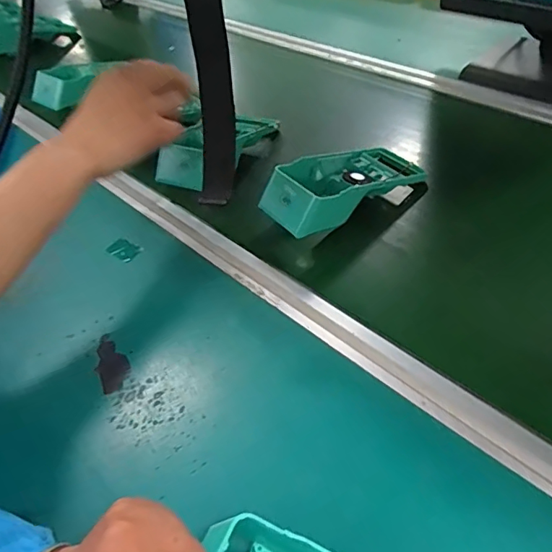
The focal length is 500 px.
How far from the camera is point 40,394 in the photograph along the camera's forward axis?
424 mm

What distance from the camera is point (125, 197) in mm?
581

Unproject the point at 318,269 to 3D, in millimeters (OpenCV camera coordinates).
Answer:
(43, -7, 500)

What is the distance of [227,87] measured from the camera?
0.32 meters

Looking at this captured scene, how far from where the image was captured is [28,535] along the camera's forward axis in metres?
0.31

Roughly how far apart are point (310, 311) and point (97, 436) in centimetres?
20.5

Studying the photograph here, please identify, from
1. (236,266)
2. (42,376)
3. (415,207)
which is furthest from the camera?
(415,207)

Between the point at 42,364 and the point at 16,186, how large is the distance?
157 millimetres

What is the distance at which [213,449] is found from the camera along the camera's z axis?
1.214 feet

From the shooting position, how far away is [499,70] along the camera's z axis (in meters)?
0.75

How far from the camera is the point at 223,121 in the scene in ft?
1.09

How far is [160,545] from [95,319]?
0.866 ft

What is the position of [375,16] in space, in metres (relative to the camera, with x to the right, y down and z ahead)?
(0.237, -0.620, 1.185)

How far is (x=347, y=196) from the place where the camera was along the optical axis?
0.50 m

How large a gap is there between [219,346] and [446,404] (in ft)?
0.62

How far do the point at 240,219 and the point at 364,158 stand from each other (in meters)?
0.17

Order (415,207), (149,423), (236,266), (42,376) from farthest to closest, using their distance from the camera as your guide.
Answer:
(415,207) > (236,266) > (42,376) > (149,423)

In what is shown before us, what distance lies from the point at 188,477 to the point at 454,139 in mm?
584

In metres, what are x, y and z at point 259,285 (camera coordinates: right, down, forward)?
(-0.017, 0.009, 0.484)

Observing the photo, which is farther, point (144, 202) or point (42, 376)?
point (144, 202)

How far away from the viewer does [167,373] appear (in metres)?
0.42

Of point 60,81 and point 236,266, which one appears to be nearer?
point 236,266

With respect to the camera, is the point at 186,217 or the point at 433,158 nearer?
the point at 186,217
